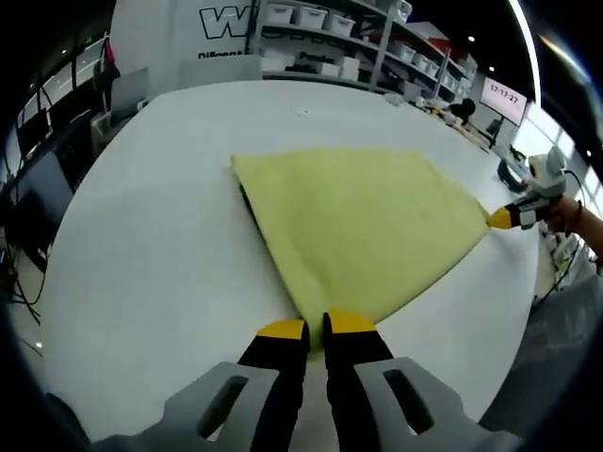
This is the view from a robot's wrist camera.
I'm trying to figure out if the spot at [185, 217] or the spot at [419, 103] is closer to the camera. Which?
the spot at [185, 217]
What depth would a depth sensor at the camera report for the spot at [293, 209]? [inches]
around 7.2 in
Tell me whether the spot at [248, 156] is closer to the camera than the spot at [187, 322]. Return a boolean.
false
Compute the depth of the spot at [150, 172] in camera coordinates. [inches]
around 8.1 in
Find the real distance, not the image one, between the spot at [187, 322] and the spot at [419, 103]. [inches]
around 63.5 in
Looking at this photo, what's the depth of the spot at [294, 137]? [inches]
around 12.1 in
